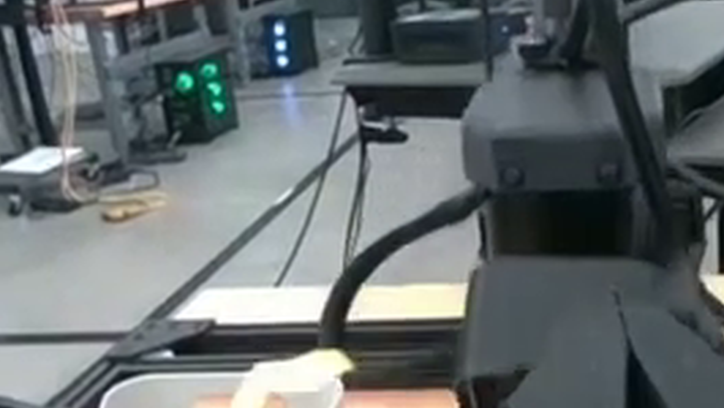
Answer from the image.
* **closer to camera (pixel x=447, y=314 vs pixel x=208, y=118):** pixel x=447, y=314
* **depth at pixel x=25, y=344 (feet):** 9.9
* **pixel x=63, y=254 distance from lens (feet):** 12.4
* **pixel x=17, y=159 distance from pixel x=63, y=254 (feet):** 3.5
